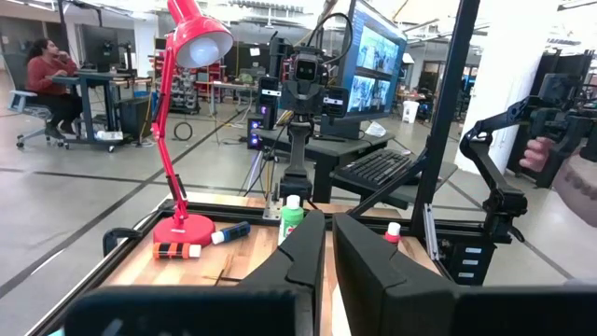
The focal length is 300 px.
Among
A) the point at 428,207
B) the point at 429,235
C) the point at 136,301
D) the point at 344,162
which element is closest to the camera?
the point at 136,301

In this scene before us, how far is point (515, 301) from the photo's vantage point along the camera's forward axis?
3.6cm

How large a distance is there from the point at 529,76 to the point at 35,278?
4.204 meters

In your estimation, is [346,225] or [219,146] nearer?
[346,225]

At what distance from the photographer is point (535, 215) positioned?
251.3 centimetres

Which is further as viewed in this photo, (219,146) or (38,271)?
(219,146)

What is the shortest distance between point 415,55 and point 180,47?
13.225 ft

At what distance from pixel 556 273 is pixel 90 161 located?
3.619 metres

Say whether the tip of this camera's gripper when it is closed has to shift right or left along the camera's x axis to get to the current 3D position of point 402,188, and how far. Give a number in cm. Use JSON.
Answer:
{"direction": "right", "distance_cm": 28.6}

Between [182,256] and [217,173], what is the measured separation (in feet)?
7.180

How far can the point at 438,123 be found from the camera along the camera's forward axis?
68.9cm

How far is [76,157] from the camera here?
8.773 feet

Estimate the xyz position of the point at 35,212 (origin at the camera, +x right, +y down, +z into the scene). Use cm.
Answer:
(-172.9, 27.0, 194.8)

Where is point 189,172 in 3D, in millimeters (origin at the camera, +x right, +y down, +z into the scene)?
(-979, 12, 2655)

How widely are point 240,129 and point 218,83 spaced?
2.144 ft

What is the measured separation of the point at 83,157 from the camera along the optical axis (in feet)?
8.821

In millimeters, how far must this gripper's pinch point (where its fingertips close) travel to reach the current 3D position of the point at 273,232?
576

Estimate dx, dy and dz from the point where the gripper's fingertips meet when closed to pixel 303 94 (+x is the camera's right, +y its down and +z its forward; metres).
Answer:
(-0.006, -0.155, 0.432)

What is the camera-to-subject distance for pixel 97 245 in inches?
68.18

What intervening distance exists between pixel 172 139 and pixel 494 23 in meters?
3.569

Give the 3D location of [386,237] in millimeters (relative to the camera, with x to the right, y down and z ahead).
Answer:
(180, 140, 635)

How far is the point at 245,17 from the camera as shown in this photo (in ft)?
12.204

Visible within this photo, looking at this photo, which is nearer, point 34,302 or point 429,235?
point 429,235

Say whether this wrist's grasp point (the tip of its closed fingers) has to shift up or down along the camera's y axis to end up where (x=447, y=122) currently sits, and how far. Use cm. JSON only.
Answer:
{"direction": "up", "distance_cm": 12.9}

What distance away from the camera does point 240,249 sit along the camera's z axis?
24.06 inches

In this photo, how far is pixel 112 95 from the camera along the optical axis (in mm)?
3108

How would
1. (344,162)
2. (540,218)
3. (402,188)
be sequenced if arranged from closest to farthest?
1. (402,188)
2. (344,162)
3. (540,218)
